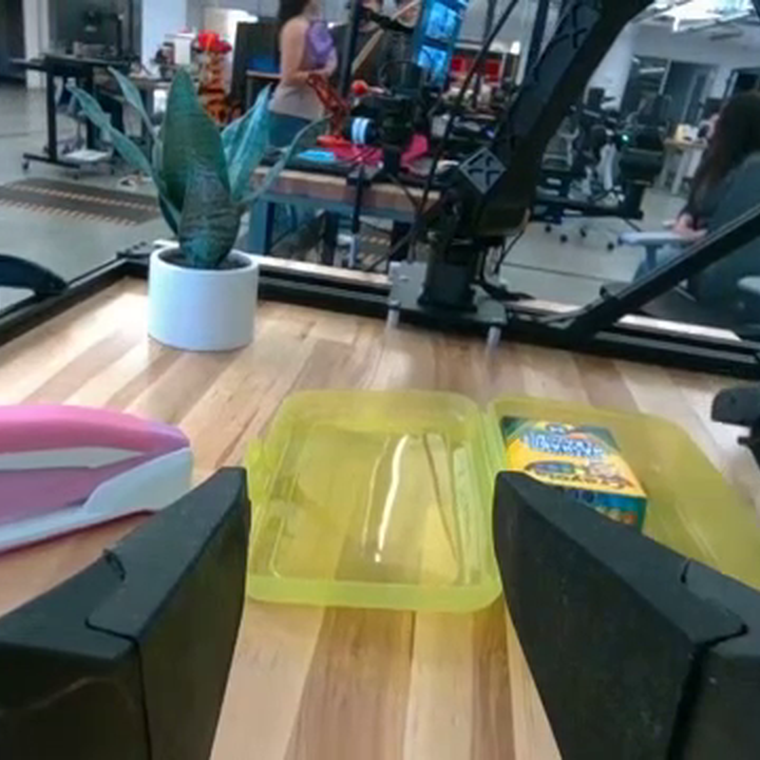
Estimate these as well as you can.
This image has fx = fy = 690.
Prompt: For someone facing the lens head-on, which arm, left or right, would have to reach across their body to touch the stapler?
a: right
b: left
Response: b: left

Prompt: For the shortest reach from an image edge to the crayon box at (568,465), should the arm enter from the left or right edge?
a: left
b: right
Response: b: right

